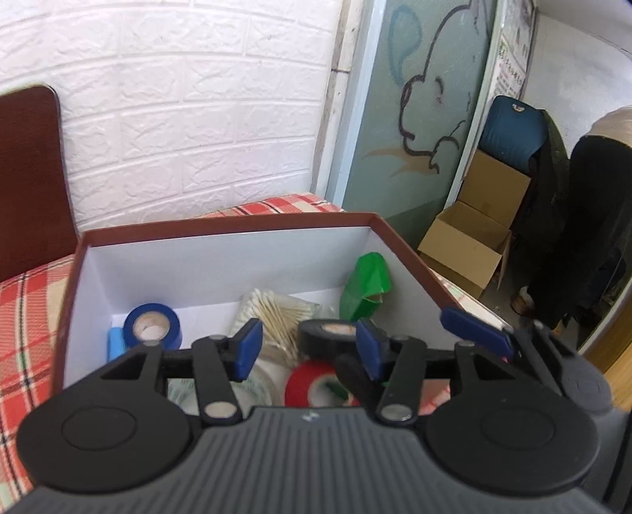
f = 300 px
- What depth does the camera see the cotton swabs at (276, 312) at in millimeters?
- 284 millimetres
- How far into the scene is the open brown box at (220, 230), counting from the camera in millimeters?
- 249 millimetres
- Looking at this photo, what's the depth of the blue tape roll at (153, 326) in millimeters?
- 240 millimetres
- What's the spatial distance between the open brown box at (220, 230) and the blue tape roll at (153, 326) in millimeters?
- 110 millimetres
